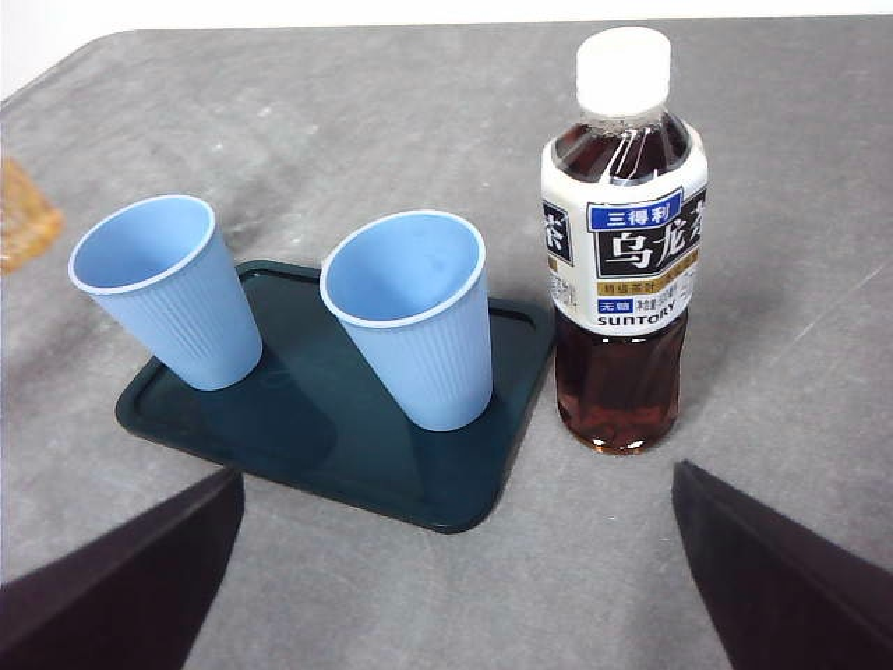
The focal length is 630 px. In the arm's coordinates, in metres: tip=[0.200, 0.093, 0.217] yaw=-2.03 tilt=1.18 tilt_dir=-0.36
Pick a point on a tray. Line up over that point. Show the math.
Tray: pixel (321, 447)
Going straight down, the gripper lands: below the picture
Error right in the picture: about -0.123 m
Error up in the picture: about 0.150 m
Picture right, in the arm's axes = (cos(yaw), sin(yaw)) = (cos(-2.03), sin(-2.03)) = (-0.443, -0.896)
Picture up, in the arm's axes = (-sin(yaw), cos(yaw)) = (0.896, -0.443)
Move = error right * picture right + error up * picture up = -0.123 * (-0.443, -0.896) + 0.150 * (0.896, -0.443) = (0.189, 0.044) m
New position = tip + move = (0.200, 0.093) + (0.189, 0.044) = (0.389, 0.137) m
Distance to move = sqrt(0.189^2 + 0.044^2) = 0.194 m
Lined up already (within 0.02 m)? 0.194 >= 0.02, so no
